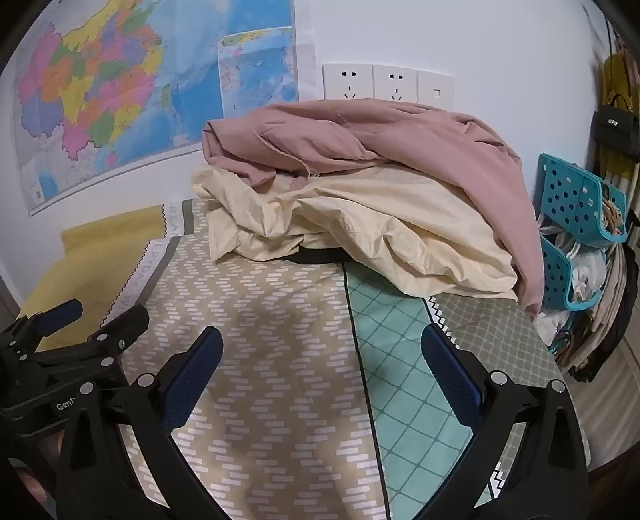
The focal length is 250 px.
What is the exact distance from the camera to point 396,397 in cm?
15.7

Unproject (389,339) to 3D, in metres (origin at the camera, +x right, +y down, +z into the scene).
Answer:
(0.057, 0.063, 0.197)

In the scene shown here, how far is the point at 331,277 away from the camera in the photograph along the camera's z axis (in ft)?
0.860

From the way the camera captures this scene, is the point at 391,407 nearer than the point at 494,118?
Yes

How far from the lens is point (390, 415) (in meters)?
0.146

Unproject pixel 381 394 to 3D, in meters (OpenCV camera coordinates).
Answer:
(0.044, 0.095, 0.160)

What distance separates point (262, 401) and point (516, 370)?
21.4cm

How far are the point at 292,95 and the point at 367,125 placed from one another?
15.1cm

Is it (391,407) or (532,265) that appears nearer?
(391,407)

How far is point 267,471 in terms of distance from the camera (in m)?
0.117

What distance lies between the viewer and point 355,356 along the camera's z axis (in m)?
0.187

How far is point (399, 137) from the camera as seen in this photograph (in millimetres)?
217

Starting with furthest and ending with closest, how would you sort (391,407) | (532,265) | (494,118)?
(494,118)
(532,265)
(391,407)

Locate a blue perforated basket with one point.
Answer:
(567, 192)

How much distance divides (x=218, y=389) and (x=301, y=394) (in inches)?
2.64

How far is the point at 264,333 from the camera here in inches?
8.26

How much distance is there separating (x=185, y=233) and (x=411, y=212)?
0.342 metres

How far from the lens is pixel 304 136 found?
238 millimetres
